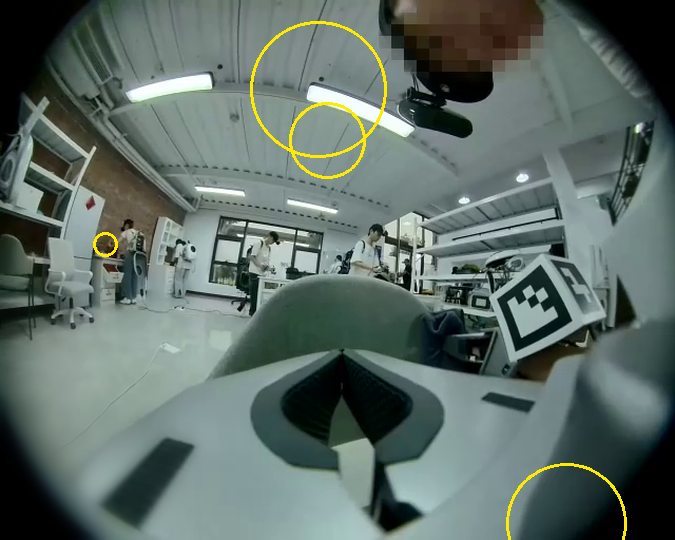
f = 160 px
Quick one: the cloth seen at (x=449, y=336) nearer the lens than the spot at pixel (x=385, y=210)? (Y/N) Y
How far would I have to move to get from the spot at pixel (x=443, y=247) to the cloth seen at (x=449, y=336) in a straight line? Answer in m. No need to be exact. 2.2 m
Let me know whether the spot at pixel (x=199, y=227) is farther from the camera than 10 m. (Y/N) N
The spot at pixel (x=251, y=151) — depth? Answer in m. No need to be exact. 2.2 m
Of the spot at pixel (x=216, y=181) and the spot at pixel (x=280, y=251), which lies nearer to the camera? the spot at pixel (x=216, y=181)
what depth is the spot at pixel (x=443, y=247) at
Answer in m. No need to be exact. 1.9 m
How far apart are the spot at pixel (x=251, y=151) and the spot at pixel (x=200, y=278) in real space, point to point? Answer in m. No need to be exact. 3.9 m
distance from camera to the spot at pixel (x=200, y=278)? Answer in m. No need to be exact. 4.0 m
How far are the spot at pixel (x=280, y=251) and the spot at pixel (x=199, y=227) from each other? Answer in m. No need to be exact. 2.7 m
